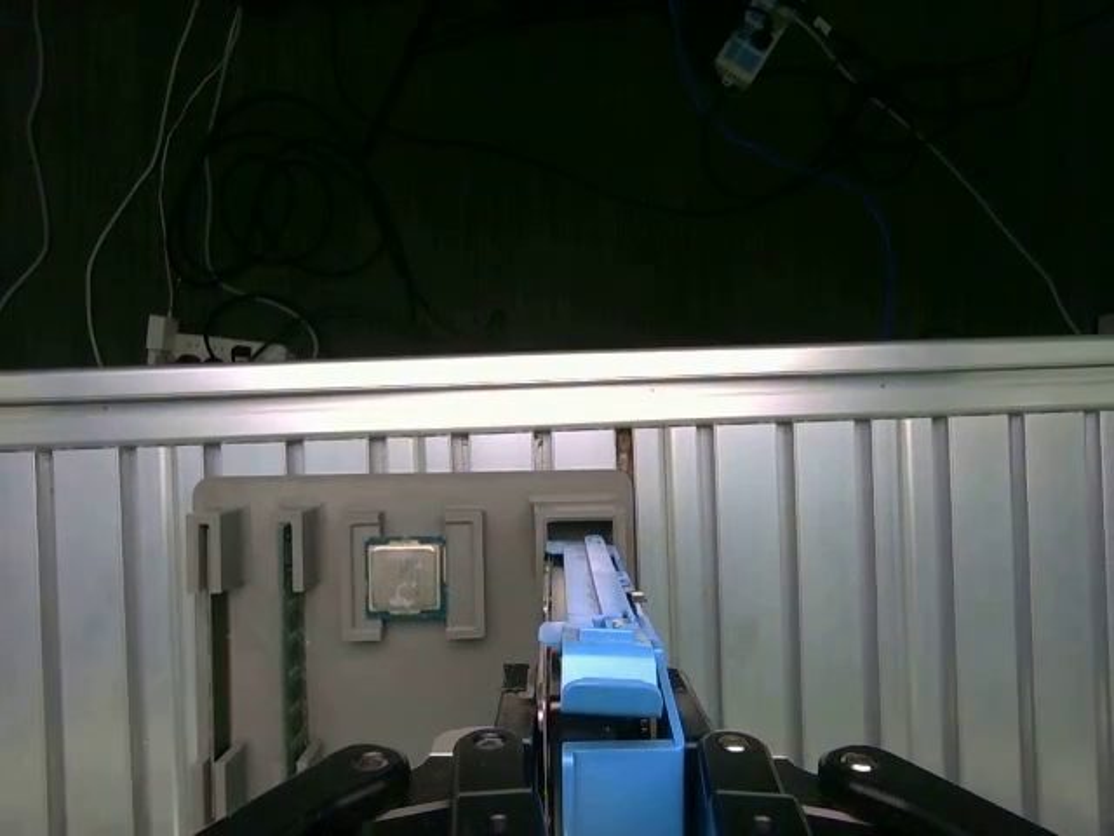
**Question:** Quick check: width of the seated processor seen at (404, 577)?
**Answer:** 3.7cm

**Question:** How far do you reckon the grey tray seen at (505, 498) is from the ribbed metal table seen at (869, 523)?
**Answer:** 18.2cm

